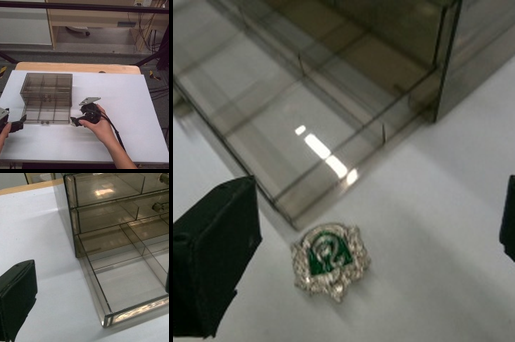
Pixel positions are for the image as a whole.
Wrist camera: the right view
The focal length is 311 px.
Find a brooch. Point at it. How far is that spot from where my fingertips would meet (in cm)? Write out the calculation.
Where the fingertips would meet: pixel (377, 188), depth ≈ 11.2 cm
Brooch: pixel (330, 261), depth ≈ 13.3 cm
Ahead = object depth − fingertip depth = 13.3 − 11.2 = 2.1 cm
Right of the fingertips ≈ -1.9 cm
Down from the fingertips ≈ 3.2 cm
Straight-line distance = √(ahead² + right² + down²) = √(2.1² + (-1.9)² + 3.2²) = 4.3 cm
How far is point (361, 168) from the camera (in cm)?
16.6
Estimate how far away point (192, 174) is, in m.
0.175
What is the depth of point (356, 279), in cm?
13.9
